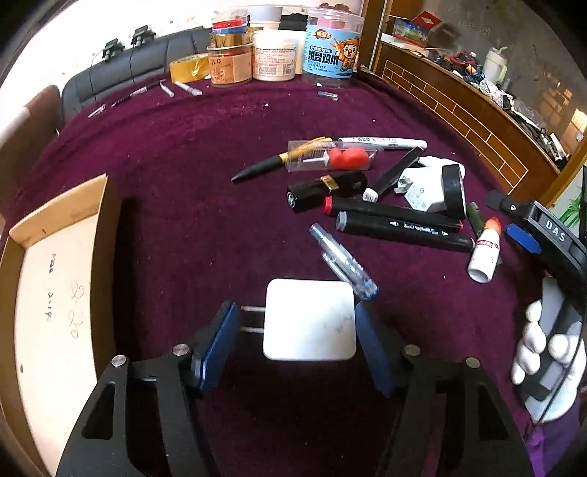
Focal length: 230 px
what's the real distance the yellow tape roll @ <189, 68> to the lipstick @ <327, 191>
44.1 cm
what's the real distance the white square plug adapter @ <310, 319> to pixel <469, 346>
14.6 cm
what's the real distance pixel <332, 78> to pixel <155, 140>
31.6 cm
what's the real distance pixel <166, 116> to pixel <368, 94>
35.9 cm
